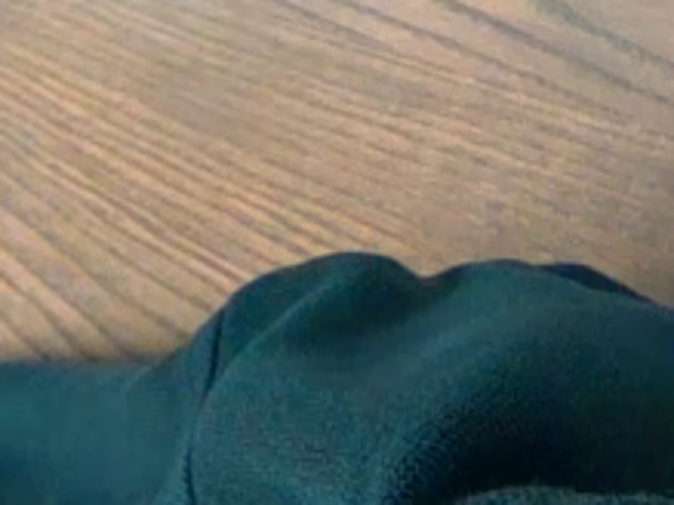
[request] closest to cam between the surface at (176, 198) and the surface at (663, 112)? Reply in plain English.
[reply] From the camera's viewpoint, the closer of the surface at (176, 198) and the surface at (663, 112) is the surface at (663, 112).
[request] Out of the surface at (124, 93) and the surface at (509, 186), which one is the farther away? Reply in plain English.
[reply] Looking at the surface at (124, 93) and the surface at (509, 186), the one further back is the surface at (124, 93).
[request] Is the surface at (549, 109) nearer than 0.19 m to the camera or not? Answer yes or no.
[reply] no
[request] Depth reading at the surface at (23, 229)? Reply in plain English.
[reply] Measured from the camera, the surface at (23, 229) is 0.407 m away.
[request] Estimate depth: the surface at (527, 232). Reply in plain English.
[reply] Measured from the camera, the surface at (527, 232) is 0.309 m away.
